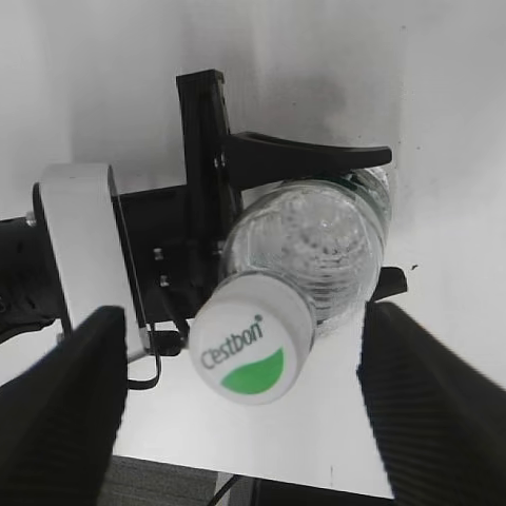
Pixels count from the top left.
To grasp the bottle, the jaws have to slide right.
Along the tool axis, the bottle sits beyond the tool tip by 6cm.
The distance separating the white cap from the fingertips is 1cm.
